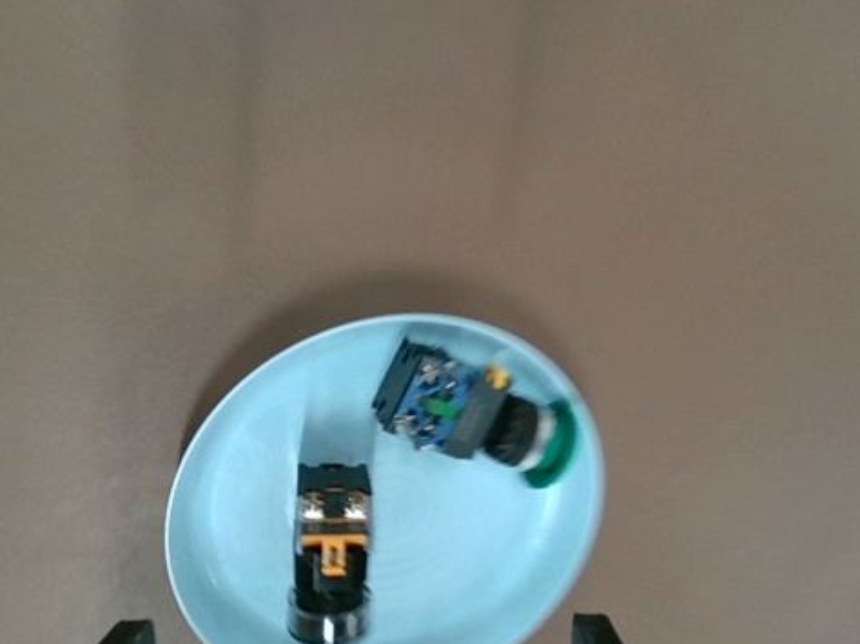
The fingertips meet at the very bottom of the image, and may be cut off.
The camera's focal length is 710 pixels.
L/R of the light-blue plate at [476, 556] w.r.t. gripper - Right.
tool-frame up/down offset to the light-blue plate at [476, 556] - Down by 4.3 cm.
